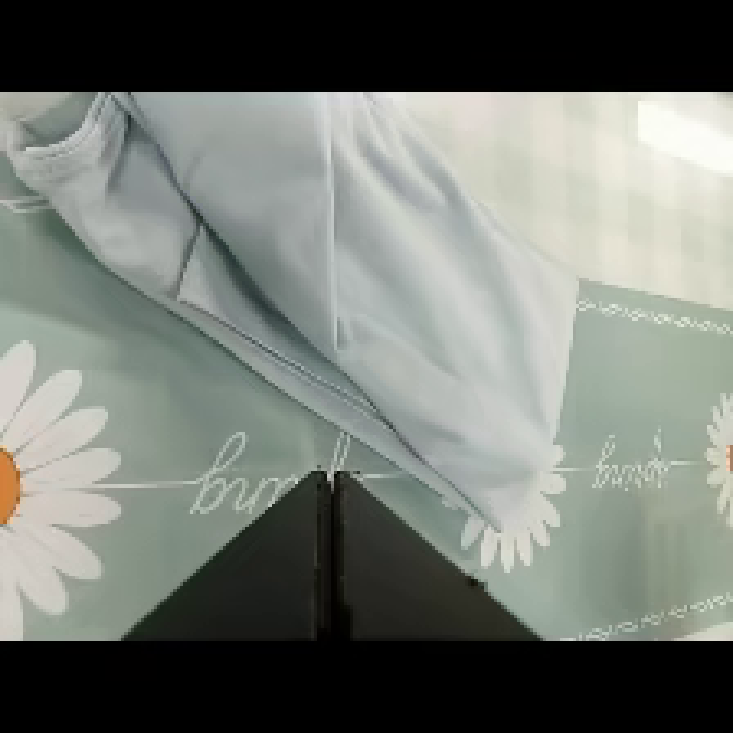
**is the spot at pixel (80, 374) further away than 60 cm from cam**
no

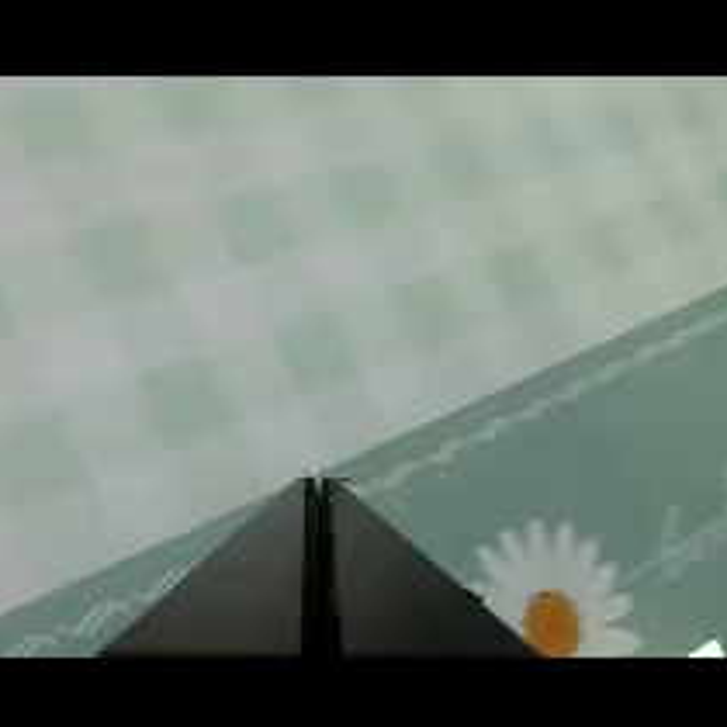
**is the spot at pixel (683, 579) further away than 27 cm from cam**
yes

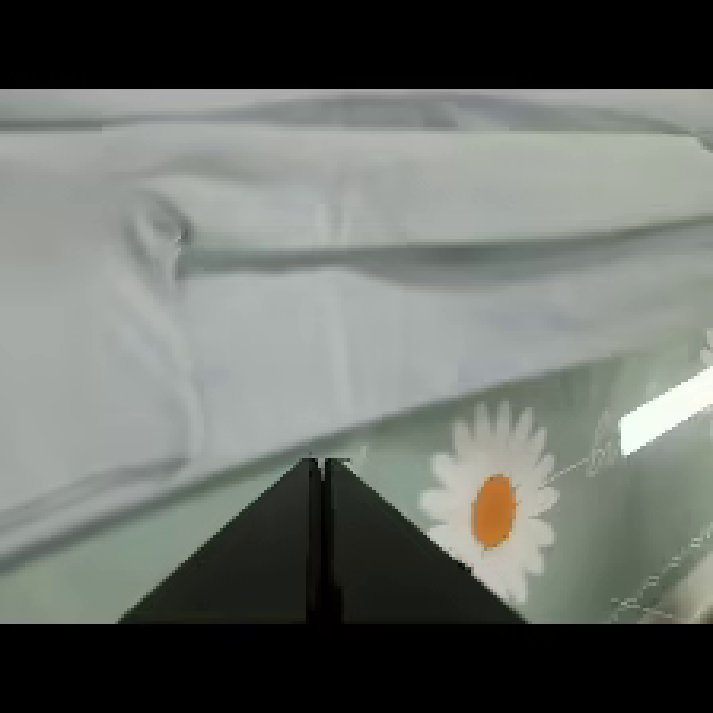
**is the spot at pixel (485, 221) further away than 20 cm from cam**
yes

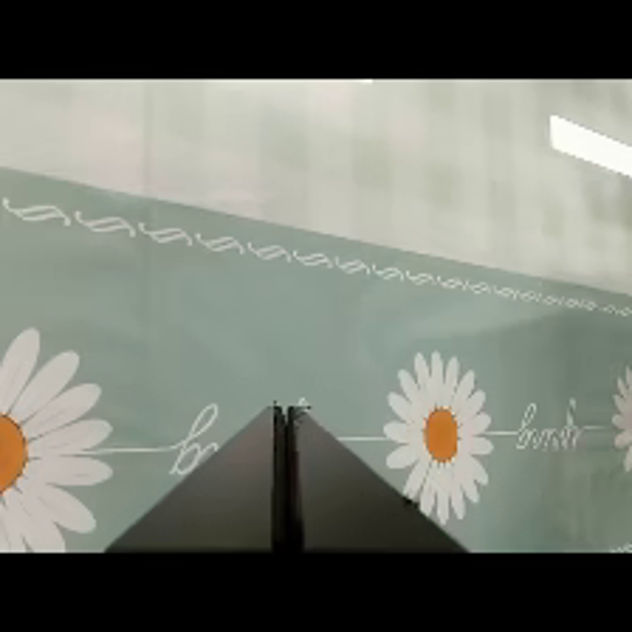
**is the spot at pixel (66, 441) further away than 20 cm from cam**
yes

